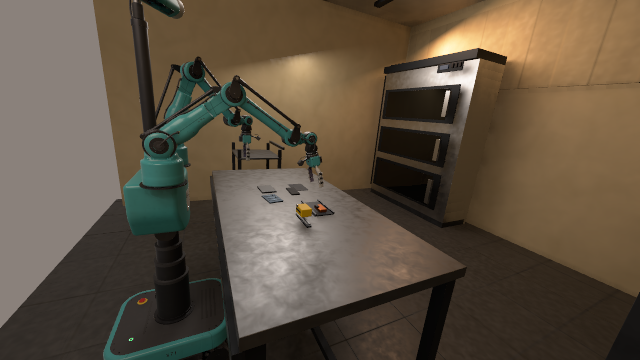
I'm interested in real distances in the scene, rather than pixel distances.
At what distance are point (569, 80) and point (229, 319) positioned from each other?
143.83 inches

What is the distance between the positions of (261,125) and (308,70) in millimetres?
1133

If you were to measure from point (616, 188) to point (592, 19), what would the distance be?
1637 millimetres

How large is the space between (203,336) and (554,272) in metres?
3.24

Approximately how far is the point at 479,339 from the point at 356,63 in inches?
154.74

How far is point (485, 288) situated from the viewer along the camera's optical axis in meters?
2.13

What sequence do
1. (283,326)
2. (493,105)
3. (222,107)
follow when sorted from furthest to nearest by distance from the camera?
1. (493,105)
2. (222,107)
3. (283,326)

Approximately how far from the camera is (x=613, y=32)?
2210 millimetres

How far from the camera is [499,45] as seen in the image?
120.17 inches

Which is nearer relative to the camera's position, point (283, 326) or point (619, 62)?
point (283, 326)

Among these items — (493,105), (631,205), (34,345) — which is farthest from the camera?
(493,105)

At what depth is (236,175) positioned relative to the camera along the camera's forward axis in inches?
85.72

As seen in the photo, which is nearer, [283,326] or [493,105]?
[283,326]

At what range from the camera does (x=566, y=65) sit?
98.56 inches

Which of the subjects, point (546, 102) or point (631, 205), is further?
point (546, 102)

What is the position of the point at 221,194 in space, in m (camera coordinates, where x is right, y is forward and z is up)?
(-0.686, 1.676, -0.101)

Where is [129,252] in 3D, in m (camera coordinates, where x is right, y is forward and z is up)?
(-1.769, 2.235, -0.673)

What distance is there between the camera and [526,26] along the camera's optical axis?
2.79 metres

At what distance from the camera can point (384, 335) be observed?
1.59m

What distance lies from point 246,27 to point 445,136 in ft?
9.87

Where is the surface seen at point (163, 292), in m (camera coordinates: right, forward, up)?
(-0.806, 1.239, -0.579)

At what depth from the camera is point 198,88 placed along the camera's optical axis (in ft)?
10.50

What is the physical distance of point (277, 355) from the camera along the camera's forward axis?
1.40m
